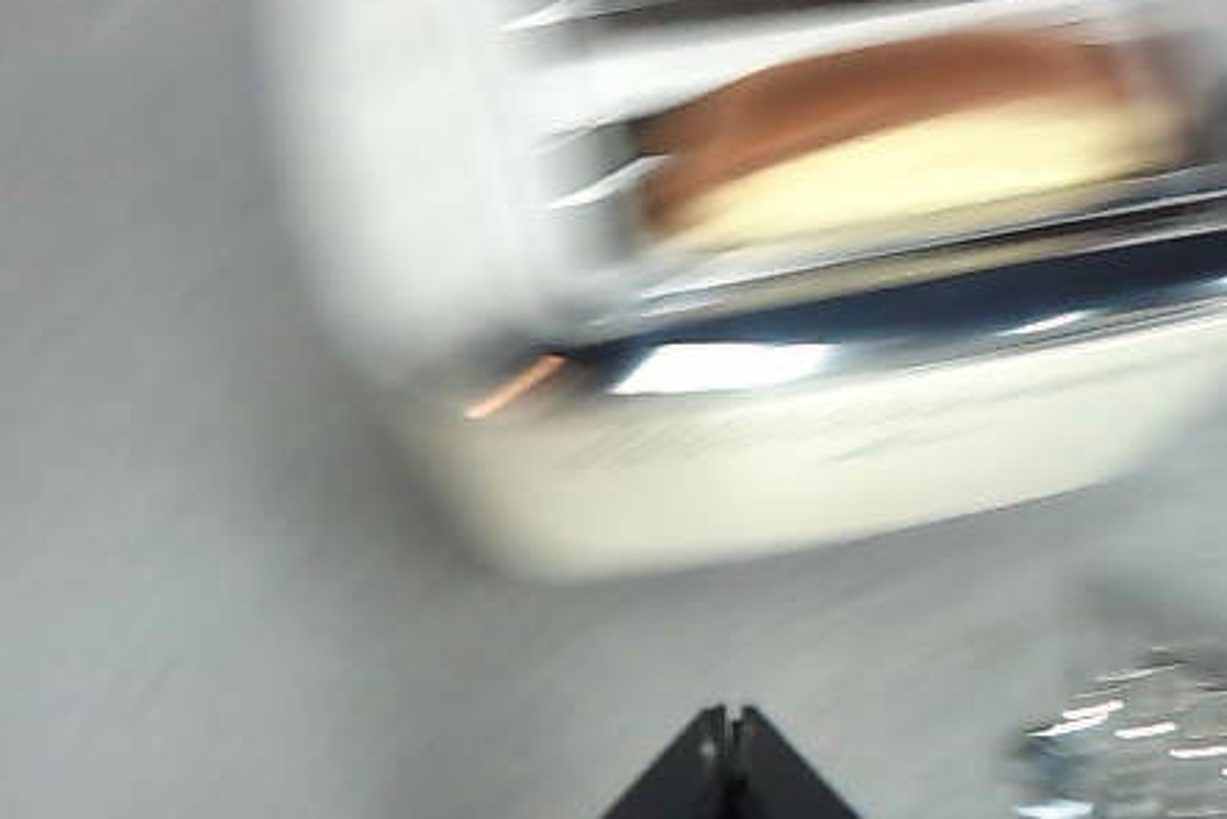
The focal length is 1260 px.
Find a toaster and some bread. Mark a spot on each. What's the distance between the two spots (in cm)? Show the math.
Toaster: at (617, 401), depth: about 26.2 cm
Bread: at (959, 129), depth: about 26.9 cm
Offset across the image: about 9.3 cm
Depth offset = 26.9 - 26.2 = 0.7 cm
Distance = sqrt(offset across the image^2 + depth offset^2) = sqrt(9.3^2 + 0.7^2) = 9.3 cm
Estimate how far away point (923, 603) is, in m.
0.44
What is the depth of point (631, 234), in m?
0.27
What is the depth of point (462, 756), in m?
0.41
